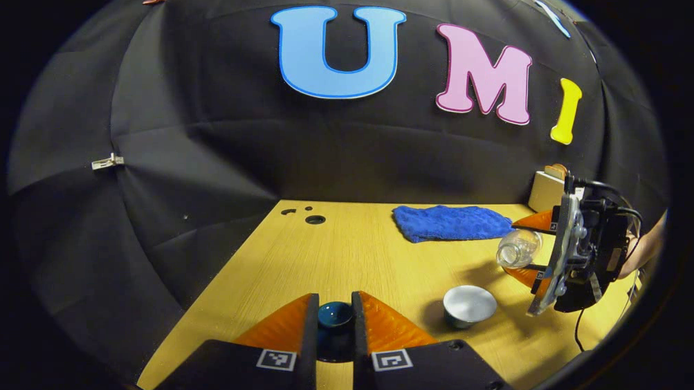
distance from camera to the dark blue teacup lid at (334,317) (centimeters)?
About 11 centimeters
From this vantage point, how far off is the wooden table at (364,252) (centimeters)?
About 45 centimeters
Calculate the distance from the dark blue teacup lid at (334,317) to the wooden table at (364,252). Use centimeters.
About 34 centimeters
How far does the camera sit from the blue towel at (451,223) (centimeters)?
About 53 centimeters
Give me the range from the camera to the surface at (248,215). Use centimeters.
About 66 centimeters
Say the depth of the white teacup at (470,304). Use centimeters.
About 25 centimeters
